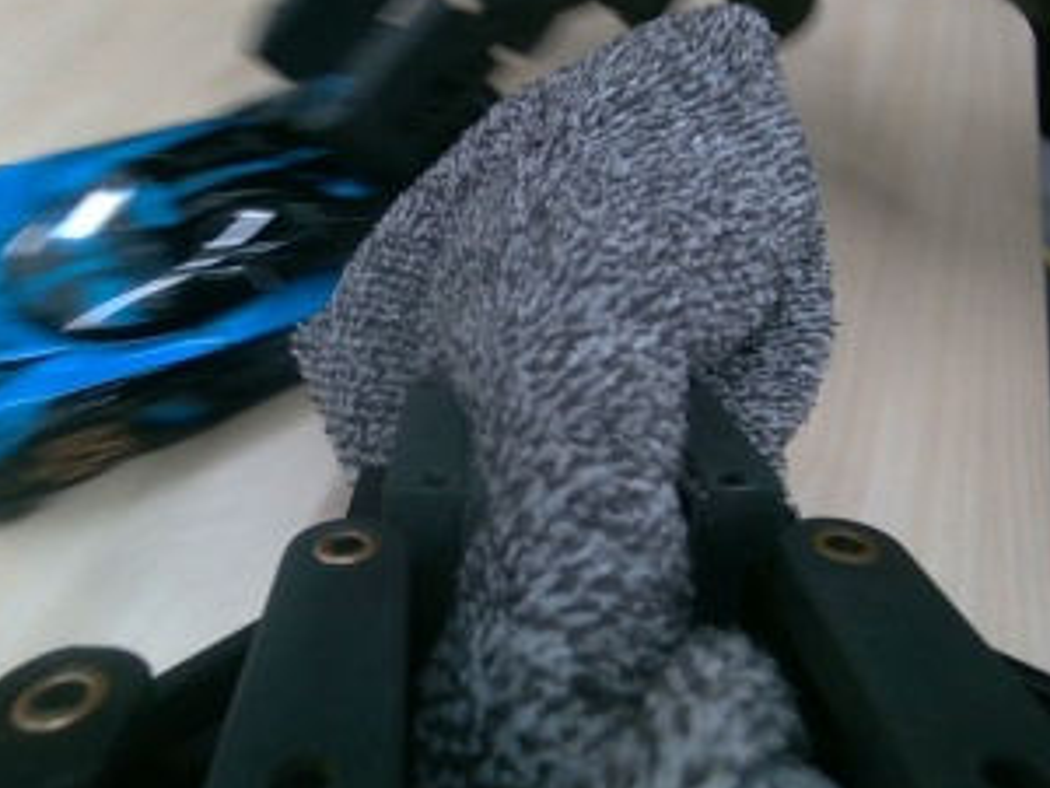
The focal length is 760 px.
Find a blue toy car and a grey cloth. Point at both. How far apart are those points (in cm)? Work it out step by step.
Blue toy car: pixel (89, 281), depth ≈ 14.7 cm
Grey cloth: pixel (589, 267), depth ≈ 8.0 cm
Gap in the image plane ≈ 8.8 cm
Depth gap = 14.7 - 8.0 = 6.7 cm
Distance = sqrt(gap in the image plane^2 + depth gap^2) = sqrt(8.8^2 + 6.7^2) = 11.1 cm
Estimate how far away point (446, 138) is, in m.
0.161
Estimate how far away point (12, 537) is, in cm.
14.5
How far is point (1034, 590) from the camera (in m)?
0.182
